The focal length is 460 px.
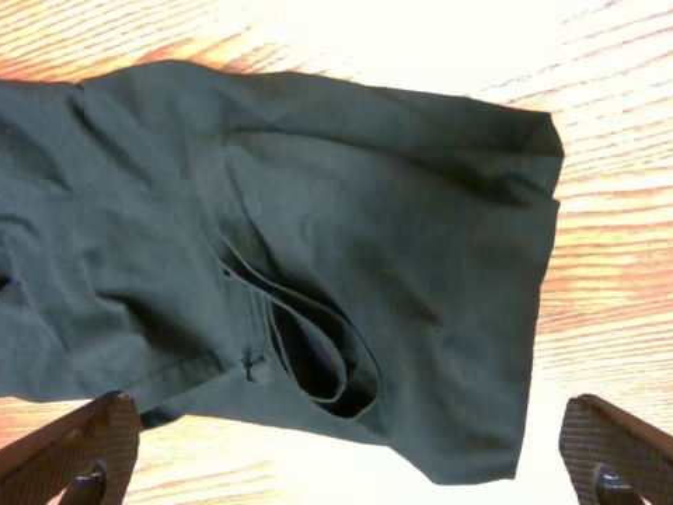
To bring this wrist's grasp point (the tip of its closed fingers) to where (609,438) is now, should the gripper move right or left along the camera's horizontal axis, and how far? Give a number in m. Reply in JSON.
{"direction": "right", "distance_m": 0.045}

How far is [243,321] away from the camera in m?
0.28

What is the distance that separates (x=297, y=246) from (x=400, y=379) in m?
0.10

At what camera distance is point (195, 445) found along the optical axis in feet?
1.14

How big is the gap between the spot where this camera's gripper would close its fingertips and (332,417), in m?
0.20

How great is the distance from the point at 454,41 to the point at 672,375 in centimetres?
21.5

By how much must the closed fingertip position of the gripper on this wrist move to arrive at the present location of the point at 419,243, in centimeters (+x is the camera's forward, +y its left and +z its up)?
(14.8, -4.2, 3.9)

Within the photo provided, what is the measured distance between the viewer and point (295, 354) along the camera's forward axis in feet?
0.89

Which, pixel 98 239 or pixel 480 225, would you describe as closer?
pixel 480 225

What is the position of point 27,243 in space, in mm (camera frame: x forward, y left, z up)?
(306, 205, 6)

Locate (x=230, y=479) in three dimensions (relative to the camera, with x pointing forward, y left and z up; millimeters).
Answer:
(349, 81, -173)

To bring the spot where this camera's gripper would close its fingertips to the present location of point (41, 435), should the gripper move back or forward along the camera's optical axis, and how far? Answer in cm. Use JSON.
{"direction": "back", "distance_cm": 2.2}

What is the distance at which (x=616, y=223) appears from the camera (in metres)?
0.23

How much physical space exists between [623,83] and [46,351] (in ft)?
1.29

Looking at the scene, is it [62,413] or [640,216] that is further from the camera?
[62,413]

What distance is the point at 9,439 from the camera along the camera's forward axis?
399 mm

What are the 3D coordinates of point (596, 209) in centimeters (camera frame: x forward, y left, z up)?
(22.9, -13.4, 2.2)

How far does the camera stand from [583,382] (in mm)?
257

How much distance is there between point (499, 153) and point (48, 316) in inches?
11.86

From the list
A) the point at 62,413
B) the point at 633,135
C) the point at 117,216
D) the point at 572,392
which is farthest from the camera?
the point at 62,413

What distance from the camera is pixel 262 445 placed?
33.1 cm

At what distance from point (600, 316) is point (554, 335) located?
1.04 inches

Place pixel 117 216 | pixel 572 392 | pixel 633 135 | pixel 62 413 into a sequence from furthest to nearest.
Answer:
1. pixel 62 413
2. pixel 117 216
3. pixel 572 392
4. pixel 633 135

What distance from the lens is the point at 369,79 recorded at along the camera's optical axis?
0.24 m

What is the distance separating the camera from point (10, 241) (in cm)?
30.9

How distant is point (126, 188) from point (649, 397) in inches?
12.98

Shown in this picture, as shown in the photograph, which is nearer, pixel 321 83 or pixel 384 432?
pixel 321 83
